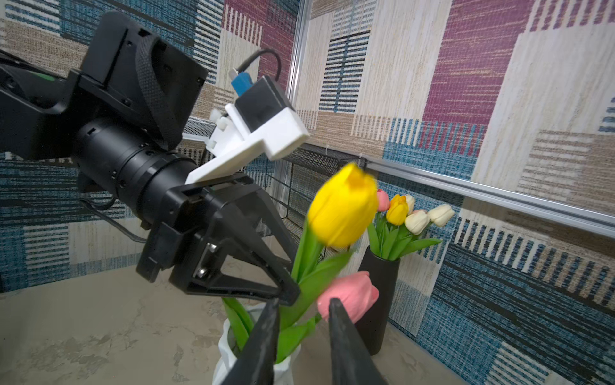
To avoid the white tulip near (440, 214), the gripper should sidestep left.
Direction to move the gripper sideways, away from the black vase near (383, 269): left.
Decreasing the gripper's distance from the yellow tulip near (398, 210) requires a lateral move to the right.
